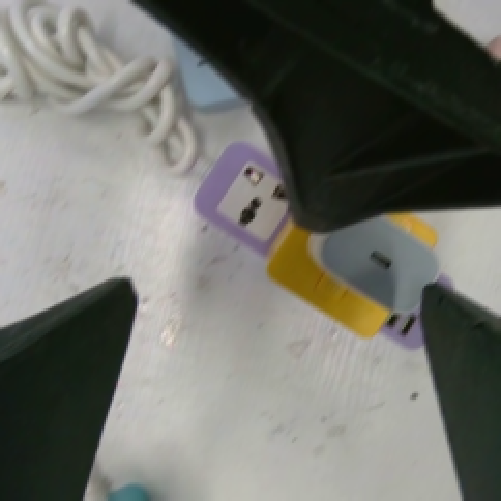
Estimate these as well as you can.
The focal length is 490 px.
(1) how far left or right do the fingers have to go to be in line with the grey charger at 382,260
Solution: Right: 0.036 metres
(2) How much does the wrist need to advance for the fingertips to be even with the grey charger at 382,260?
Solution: Approx. 0.022 metres
